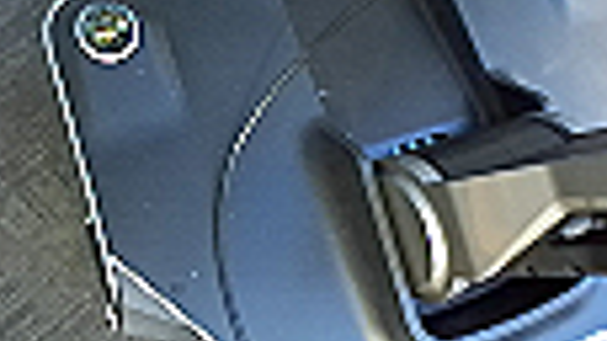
**Question:** Quick one: depth of point x=599, y=210?
**Answer:** Approx. 0.326 m

**Question:** How far does point x=220, y=253 lie from the point of view of this shot?
**Answer:** Approx. 0.411 m

**Question:** what is distance between point x=599, y=210 and point x=535, y=109
**Answer:** Approx. 0.212 m

**Question:** Work out how far point x=354, y=29 is from the camera's viewpoint.
**Answer:** Approx. 0.515 m

**Question:** What's the depth to point x=455, y=87?
**Answer:** Approx. 0.526 m

